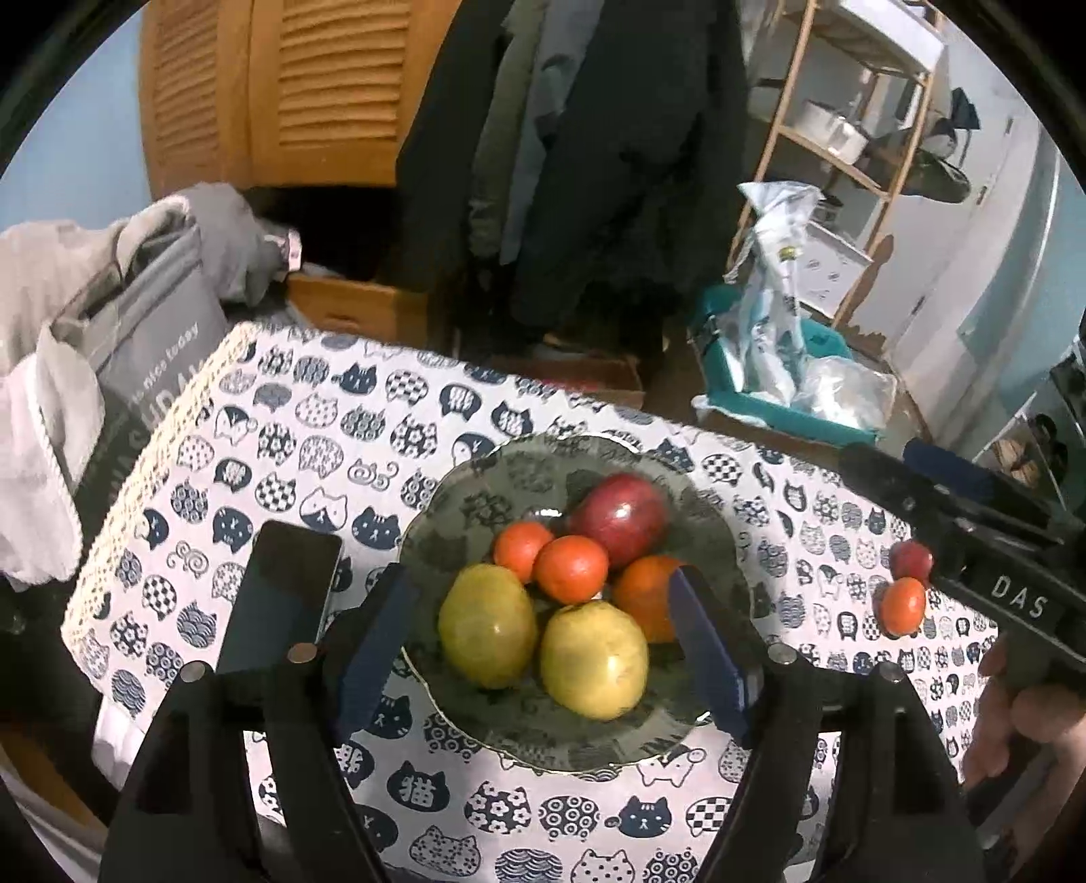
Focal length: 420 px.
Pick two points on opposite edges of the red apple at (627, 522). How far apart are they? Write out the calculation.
Physical size ~ 6.1 cm
Edges: (591, 490), (654, 546)
Size in pixels = sqrt((654 - 591)**2 + (546 - 490)**2) = 84 px
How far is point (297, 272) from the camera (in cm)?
69.2
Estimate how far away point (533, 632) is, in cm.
24.5
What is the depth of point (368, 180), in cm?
51.3
